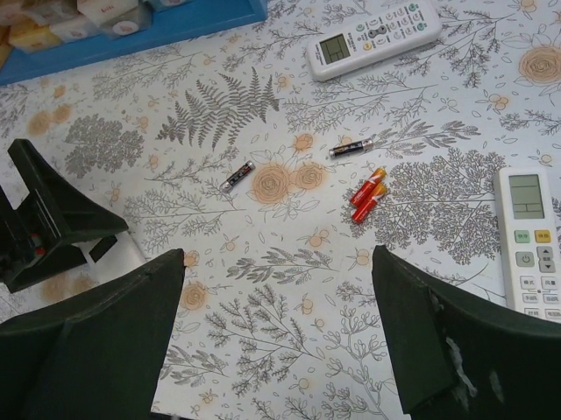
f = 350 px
Along the camera's viewing axis, the spot at pixel (103, 204) is 416 mm out.
The spot at pixel (446, 178) sits 315 mm from the camera.
In camera coordinates, the spot at pixel (275, 290) has a depth of 334 mm.
The picture puts the spot at pixel (371, 291) at a depth of 309 mm.
The spot at pixel (430, 74) has a depth from the camera of 342 mm.
The estimated depth of the spot at pixel (419, 221) from the camera is 312 mm.
The depth at the spot at pixel (433, 119) is 331 mm.
